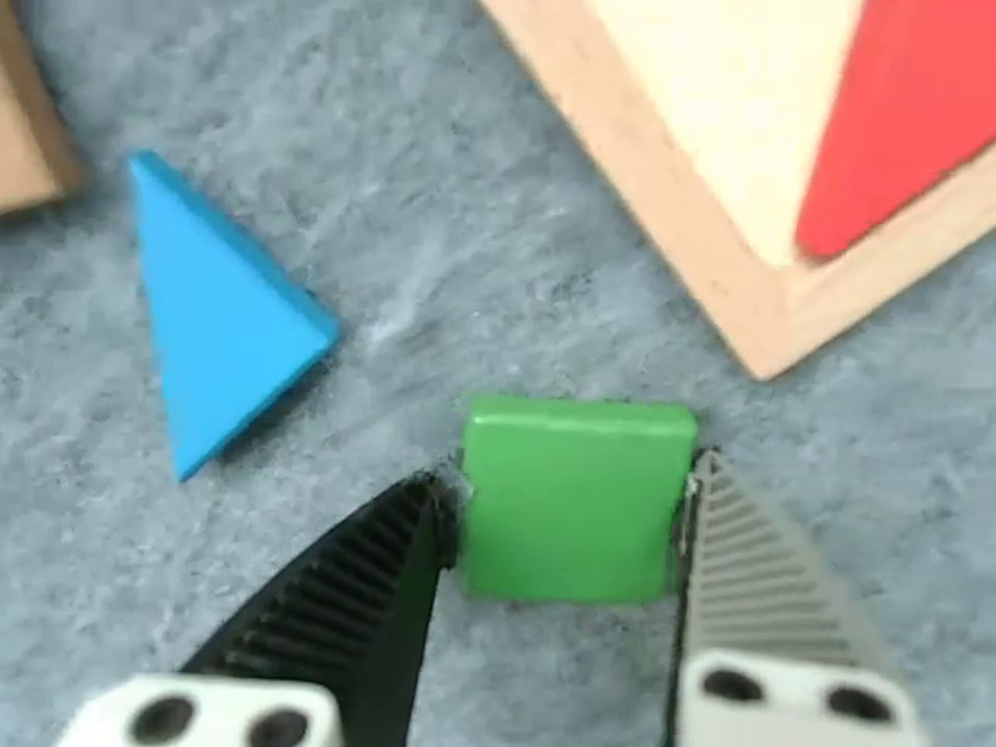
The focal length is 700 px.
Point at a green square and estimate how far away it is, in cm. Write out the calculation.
Location: (576, 498)
Opposite edges: (468, 496), (679, 505)
Span in the image = √((679 - 468)² + (505 - 496)²) = 211 px
True span ≈ 3.4 cm
Distance = focal length · true span / span in the image = 700 · 3.4 / 211 = 11.3 cm
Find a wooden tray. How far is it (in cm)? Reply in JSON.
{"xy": [685, 203], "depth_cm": 9.1}
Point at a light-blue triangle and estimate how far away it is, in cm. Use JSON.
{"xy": [218, 321], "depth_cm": 9.7}
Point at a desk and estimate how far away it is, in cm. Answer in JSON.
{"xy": [467, 235], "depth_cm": 10.1}
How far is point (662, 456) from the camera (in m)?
0.108
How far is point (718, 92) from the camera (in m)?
0.091
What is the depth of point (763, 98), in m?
0.092
